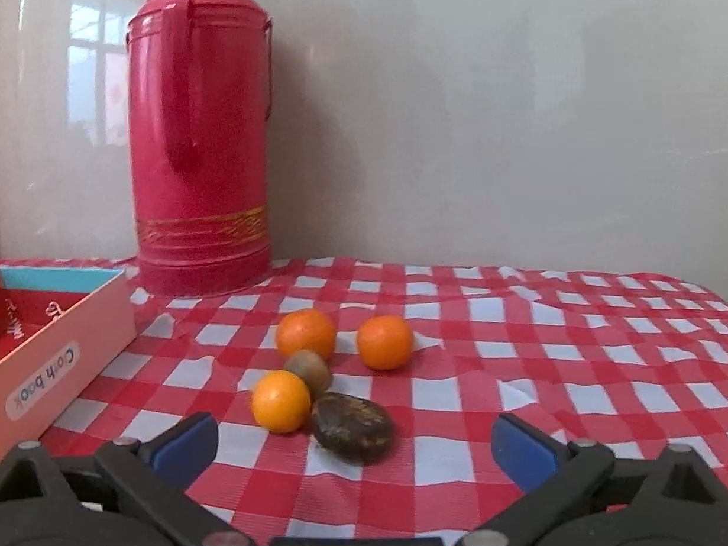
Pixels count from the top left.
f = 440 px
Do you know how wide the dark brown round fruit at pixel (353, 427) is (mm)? about 42 millimetres
